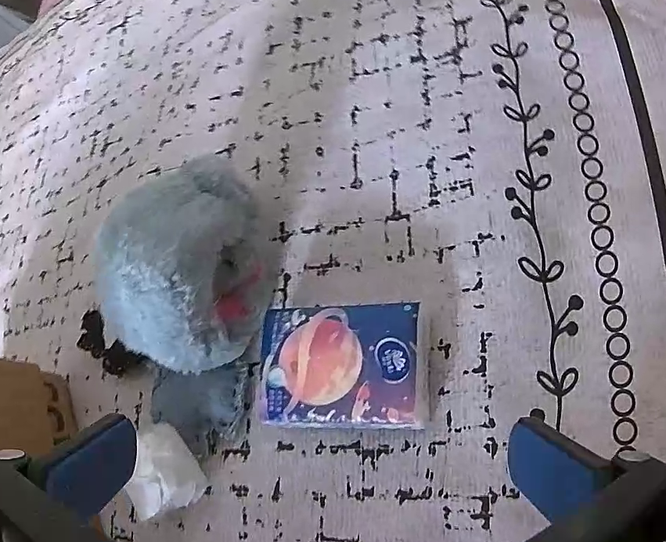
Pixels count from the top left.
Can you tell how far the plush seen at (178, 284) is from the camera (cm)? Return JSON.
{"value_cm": 23.3}
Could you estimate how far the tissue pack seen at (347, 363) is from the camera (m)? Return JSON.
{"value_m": 0.233}
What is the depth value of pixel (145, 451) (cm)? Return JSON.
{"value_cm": 25.0}
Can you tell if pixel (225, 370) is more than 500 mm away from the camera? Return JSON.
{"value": false}
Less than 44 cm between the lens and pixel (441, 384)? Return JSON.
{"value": true}
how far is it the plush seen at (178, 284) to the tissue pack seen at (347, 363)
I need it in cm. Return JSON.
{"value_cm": 7.5}
